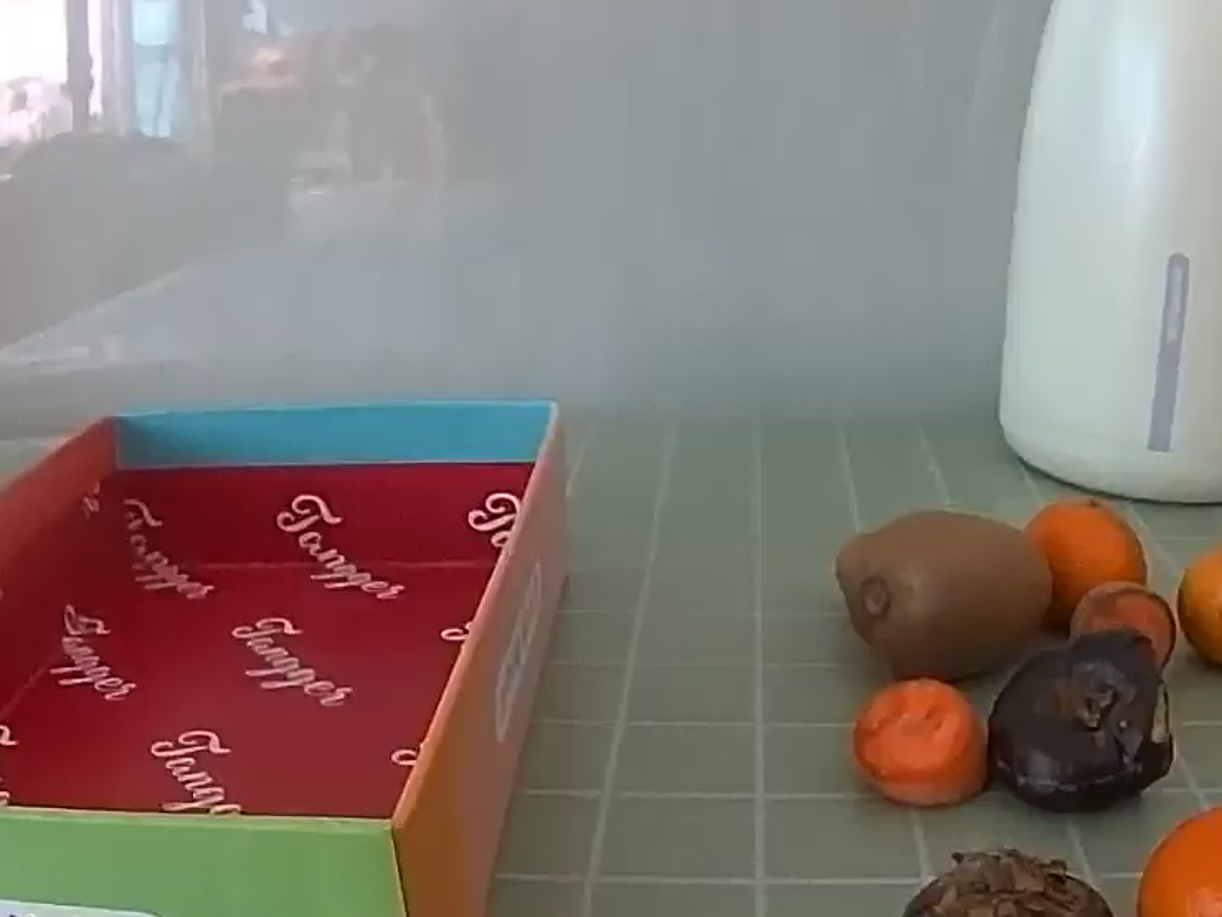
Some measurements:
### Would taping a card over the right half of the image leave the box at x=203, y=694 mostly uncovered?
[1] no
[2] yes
2

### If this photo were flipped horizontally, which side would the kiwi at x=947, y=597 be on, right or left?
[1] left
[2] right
1

